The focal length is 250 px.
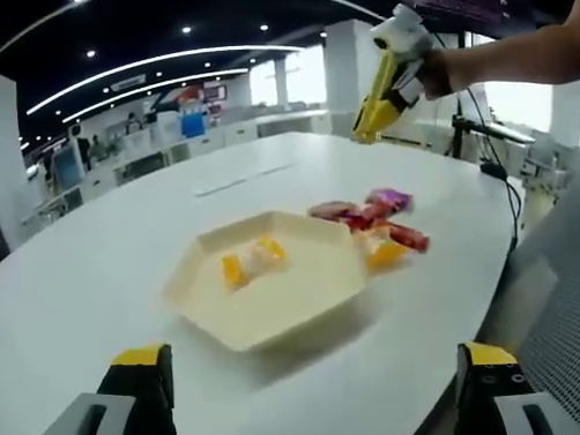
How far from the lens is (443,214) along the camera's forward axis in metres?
0.36

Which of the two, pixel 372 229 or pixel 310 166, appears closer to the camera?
pixel 372 229

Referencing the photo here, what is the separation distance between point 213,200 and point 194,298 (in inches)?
12.59

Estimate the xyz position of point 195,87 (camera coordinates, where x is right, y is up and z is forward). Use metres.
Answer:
(-2.456, 3.370, 5.279)

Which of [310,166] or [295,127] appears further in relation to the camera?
[295,127]

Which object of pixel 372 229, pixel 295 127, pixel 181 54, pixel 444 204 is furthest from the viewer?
pixel 181 54

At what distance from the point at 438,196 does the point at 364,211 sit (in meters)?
0.20

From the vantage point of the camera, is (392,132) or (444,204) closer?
(444,204)

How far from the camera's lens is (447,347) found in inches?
5.99

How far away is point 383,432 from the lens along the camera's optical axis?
10.5 cm

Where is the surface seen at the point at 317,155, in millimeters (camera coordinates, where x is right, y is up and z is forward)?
(88, 209, 793)

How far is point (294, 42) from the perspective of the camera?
186.13 inches

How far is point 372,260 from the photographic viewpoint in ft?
0.86

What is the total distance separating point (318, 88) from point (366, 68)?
4.477 feet

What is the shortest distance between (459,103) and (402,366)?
37.20 inches

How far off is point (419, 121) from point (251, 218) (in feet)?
7.76

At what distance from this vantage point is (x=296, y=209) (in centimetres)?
42.8

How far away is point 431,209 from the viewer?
0.38 metres

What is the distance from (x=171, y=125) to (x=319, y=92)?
3.69m

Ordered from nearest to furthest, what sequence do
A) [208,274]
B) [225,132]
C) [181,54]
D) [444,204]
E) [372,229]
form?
[208,274] < [372,229] < [444,204] < [225,132] < [181,54]

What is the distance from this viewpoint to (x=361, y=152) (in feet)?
2.57

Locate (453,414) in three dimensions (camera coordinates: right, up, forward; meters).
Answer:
(0.117, -0.142, 0.102)

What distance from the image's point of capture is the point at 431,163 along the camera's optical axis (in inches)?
25.35
